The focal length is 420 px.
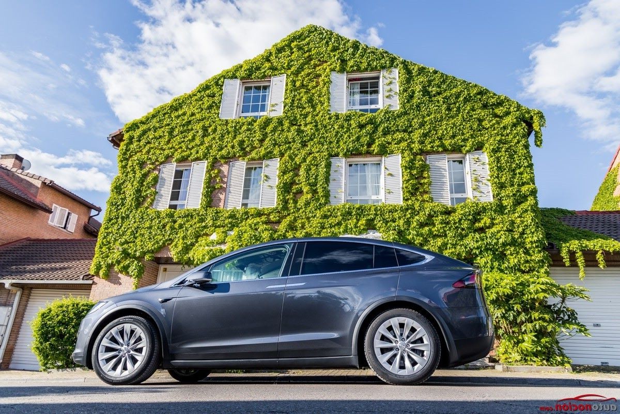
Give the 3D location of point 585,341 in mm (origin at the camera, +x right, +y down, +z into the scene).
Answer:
(7345, 3593, 11172)

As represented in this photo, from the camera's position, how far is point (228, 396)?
4012 millimetres

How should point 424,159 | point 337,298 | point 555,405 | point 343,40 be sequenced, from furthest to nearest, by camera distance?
point 343,40 > point 424,159 > point 337,298 > point 555,405

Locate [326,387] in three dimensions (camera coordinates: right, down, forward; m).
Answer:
(0.18, 1.97, 4.58)

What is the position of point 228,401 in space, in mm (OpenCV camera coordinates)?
(-725, 1728, 3727)

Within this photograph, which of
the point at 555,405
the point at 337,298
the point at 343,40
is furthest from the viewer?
the point at 343,40

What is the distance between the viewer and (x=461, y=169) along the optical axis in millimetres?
12664

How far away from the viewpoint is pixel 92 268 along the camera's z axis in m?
13.0

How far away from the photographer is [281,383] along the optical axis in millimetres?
5289

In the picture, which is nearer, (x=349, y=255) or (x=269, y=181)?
(x=349, y=255)

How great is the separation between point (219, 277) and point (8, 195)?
16609 mm

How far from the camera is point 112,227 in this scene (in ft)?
44.2

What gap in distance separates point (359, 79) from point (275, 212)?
5.75 metres

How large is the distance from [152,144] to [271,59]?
17.1ft

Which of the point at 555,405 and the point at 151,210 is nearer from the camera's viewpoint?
the point at 555,405

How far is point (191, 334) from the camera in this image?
4.69m

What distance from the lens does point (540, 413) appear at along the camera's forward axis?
10.7 feet

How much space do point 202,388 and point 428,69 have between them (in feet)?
40.7

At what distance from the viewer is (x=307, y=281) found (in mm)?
4719

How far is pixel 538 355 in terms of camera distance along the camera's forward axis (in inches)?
351

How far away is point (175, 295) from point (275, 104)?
10.5 metres

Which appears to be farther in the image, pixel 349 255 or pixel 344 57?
pixel 344 57

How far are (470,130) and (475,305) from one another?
9.44 meters
